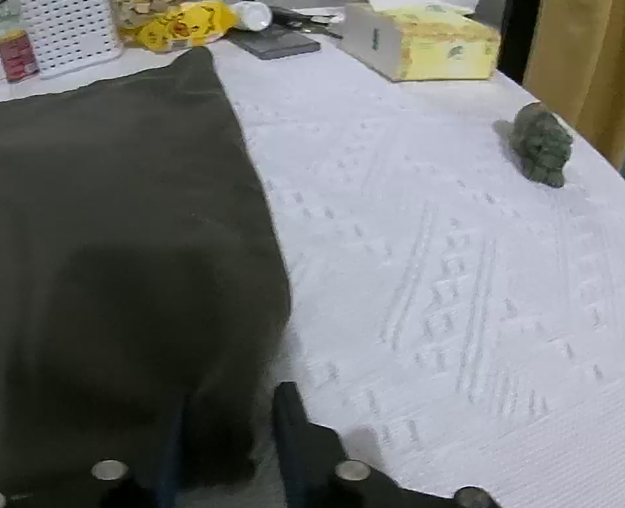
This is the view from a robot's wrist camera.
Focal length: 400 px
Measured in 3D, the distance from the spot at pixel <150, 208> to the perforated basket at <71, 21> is 30.9 cm.
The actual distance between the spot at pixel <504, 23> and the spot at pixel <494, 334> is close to 77.4 cm.
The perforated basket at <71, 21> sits 31.3 cm from the camera.
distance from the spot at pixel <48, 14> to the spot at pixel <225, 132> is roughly 27.8 cm
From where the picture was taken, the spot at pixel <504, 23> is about 65.1 cm away.
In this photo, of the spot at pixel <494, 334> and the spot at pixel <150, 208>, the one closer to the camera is the spot at pixel <494, 334>.
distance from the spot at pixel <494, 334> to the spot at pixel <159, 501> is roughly 13.4 cm
